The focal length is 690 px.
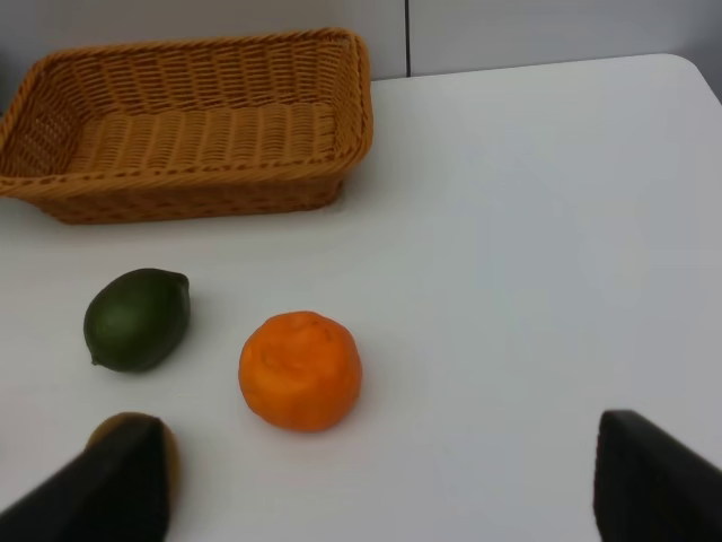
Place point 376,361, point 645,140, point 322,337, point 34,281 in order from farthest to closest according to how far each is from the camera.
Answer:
point 645,140 → point 34,281 → point 376,361 → point 322,337

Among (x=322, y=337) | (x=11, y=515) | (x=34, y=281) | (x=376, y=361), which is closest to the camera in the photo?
(x=11, y=515)

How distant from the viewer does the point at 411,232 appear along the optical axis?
1.769 ft

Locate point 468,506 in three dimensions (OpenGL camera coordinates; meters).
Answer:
(0.059, -0.130, -0.385)

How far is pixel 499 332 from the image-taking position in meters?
0.47

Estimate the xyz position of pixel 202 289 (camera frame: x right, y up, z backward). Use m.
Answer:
(-0.119, -0.013, -0.510)

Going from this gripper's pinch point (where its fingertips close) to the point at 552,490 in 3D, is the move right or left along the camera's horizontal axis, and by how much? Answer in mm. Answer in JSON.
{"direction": "right", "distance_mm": 103}

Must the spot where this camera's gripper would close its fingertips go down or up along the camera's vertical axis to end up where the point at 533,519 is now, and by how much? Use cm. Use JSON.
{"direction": "down", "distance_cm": 10.5}

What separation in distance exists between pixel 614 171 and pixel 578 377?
0.22m

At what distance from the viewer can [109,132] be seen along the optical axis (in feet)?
2.17

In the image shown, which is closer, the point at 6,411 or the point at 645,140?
the point at 6,411

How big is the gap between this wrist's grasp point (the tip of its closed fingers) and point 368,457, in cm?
30.0

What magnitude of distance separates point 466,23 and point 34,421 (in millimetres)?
501

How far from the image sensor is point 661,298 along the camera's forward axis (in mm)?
478

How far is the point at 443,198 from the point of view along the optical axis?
56.4 centimetres

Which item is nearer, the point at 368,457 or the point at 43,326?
the point at 368,457

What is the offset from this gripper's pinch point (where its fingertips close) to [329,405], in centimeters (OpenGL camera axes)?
(-2.1, -4.6, -26.7)

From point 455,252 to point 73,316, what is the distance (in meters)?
0.28

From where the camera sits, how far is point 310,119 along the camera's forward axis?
2.176 feet

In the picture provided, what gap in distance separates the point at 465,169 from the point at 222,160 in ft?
0.72

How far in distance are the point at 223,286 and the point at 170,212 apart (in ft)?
0.29

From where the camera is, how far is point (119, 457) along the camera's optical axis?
10.0 cm

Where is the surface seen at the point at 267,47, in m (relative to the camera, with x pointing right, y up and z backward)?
(-0.089, 0.208, -0.642)

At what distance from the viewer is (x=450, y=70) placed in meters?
0.70

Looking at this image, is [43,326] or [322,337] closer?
[322,337]

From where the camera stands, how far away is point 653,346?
0.45 metres

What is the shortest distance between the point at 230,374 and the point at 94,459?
1.189ft
